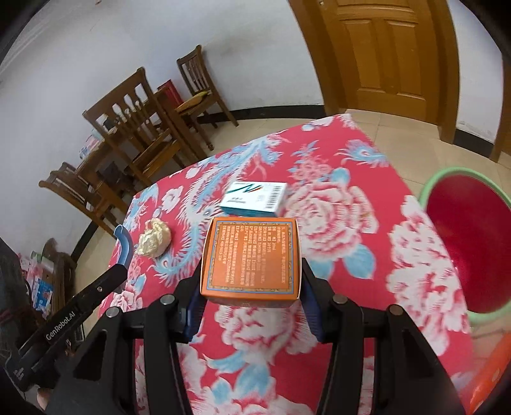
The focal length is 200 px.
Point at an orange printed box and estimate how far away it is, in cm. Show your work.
Location: (251, 257)
Edge pixels: (202, 260), (301, 263)
Apparent size = √((301 − 202)² + (263 − 260)²) = 99 px
Physical size ≈ 4.9 cm
Distance = focal length × physical size / apparent size = 200 × 4.9 / 99 = 9.9 cm
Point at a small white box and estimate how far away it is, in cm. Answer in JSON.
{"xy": [252, 199], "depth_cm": 26.3}
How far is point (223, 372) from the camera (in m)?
0.153
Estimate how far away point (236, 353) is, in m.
0.163
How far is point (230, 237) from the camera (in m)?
0.100
